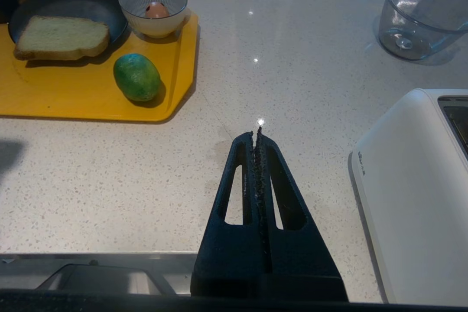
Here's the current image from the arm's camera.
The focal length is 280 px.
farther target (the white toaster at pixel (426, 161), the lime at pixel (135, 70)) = lime
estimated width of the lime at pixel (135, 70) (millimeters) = 59
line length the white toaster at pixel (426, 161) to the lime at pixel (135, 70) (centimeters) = 35.8
